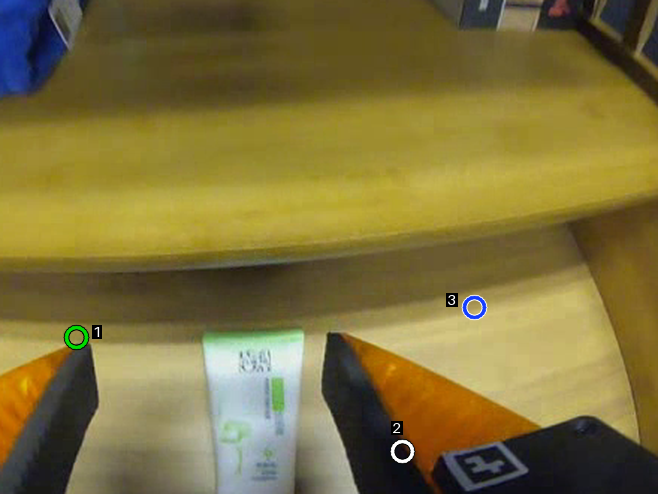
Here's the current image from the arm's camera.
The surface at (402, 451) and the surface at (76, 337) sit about 9.0 in from each other.
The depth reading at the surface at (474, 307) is 12.1 in.
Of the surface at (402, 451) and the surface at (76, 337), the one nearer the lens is the surface at (402, 451).
